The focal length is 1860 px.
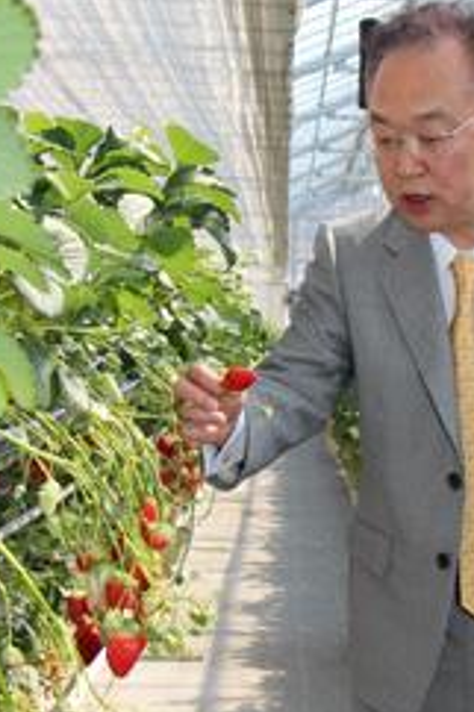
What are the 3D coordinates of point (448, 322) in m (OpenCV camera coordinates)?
(0.28, -0.05, 2.48)

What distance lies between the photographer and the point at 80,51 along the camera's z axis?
5969 mm

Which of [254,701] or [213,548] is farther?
[213,548]

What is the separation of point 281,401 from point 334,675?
364 centimetres

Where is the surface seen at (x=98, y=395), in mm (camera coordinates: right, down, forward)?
(-170, 49, 2311)

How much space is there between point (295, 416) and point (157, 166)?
28.2 inches

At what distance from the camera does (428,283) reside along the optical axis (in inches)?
97.5

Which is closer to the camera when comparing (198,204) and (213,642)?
(198,204)

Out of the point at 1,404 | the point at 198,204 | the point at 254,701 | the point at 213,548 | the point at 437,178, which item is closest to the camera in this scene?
the point at 1,404

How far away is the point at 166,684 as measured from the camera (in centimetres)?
584

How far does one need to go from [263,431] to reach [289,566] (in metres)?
6.07

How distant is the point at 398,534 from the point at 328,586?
5.47 m

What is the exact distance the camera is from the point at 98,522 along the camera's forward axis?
82.0 inches

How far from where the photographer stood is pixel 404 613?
2419mm

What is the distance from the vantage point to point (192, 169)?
120 inches

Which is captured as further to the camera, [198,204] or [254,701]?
[254,701]

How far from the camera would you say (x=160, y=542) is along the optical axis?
233 centimetres

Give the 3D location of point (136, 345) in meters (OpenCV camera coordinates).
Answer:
(-0.16, -0.02, 2.98)

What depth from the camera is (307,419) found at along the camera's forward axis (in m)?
2.56

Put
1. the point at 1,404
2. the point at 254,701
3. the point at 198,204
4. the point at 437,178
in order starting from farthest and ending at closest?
the point at 254,701 > the point at 198,204 > the point at 437,178 > the point at 1,404

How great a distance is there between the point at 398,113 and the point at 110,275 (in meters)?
0.41

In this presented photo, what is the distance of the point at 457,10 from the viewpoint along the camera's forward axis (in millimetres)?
2328

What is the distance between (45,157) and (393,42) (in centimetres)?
54
